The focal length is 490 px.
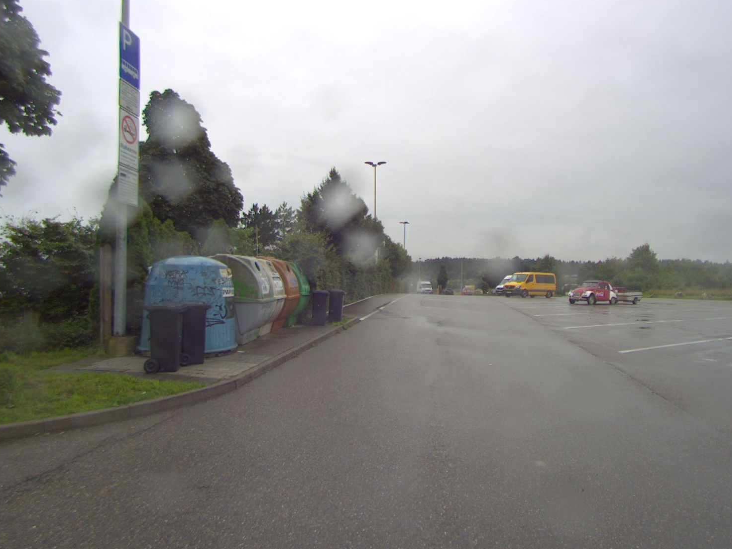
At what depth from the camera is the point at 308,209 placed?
78.8 feet

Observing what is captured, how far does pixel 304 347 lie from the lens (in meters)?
9.49

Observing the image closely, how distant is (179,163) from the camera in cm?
1546

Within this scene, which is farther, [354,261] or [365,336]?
[354,261]

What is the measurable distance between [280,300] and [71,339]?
4.23m

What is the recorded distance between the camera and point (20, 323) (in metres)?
8.35

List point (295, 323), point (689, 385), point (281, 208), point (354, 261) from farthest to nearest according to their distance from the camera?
point (281, 208)
point (354, 261)
point (295, 323)
point (689, 385)

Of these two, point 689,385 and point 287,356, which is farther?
point 287,356

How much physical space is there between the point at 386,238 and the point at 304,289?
33.6 meters

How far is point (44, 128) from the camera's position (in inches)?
265

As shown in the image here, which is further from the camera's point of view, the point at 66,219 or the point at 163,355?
the point at 66,219

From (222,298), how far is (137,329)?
72.1 inches

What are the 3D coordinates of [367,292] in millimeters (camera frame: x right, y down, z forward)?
(66, 1106, 31298)

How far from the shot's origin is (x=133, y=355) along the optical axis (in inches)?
307

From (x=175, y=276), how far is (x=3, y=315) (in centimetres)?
499

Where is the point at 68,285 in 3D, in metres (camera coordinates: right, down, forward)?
(-6.91, 0.25, 11.13)

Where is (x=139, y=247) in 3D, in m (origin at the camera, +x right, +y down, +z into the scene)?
(-4.03, -0.47, 8.55)

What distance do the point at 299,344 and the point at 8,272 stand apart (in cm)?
599

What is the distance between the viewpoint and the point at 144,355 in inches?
309

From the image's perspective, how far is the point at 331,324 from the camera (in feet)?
40.5

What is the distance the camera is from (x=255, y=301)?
920 cm

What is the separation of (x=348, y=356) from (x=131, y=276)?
162 inches

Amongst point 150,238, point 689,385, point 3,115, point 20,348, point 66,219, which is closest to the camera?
point 3,115
